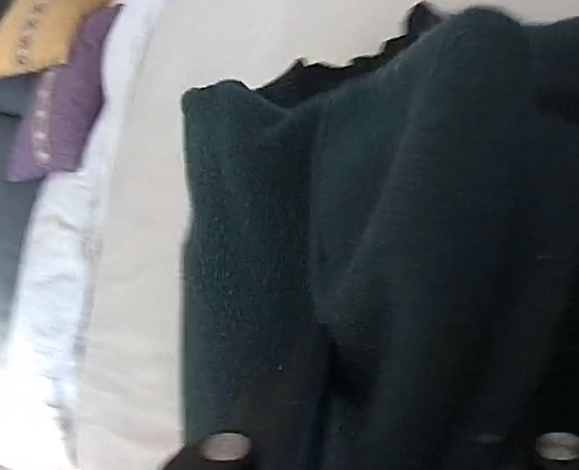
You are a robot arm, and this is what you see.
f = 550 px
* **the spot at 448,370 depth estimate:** 0.11 m
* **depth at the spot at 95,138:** 1.22 m
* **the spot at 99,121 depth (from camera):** 1.24 m
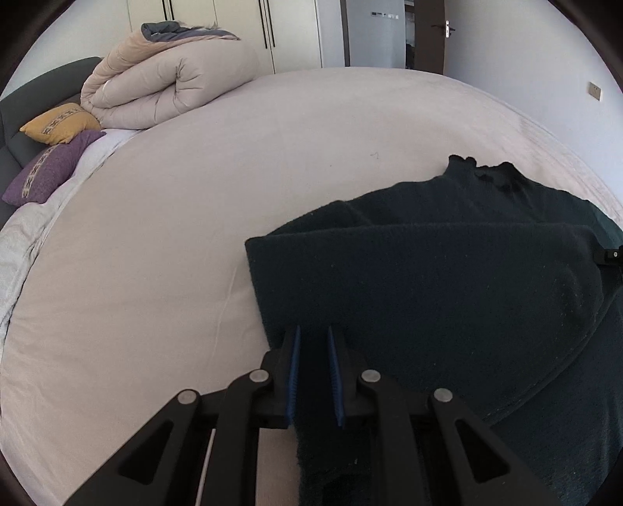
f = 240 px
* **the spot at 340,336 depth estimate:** 0.11 m
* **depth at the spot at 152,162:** 0.35 m
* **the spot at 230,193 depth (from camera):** 0.23 m
